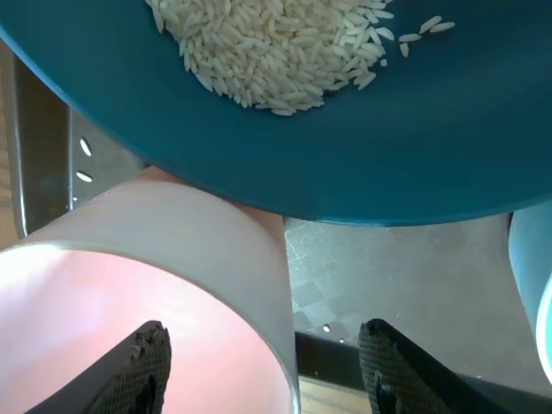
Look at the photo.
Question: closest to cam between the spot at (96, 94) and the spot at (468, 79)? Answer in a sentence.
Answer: Weighing the spot at (96, 94) against the spot at (468, 79) for camera distance, the nearer is the spot at (96, 94).

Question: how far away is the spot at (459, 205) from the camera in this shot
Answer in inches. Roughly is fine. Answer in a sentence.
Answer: The picture puts the spot at (459, 205) at a depth of 4 inches.

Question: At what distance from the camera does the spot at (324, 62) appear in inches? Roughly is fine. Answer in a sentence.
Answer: The spot at (324, 62) lies at roughly 5 inches from the camera.

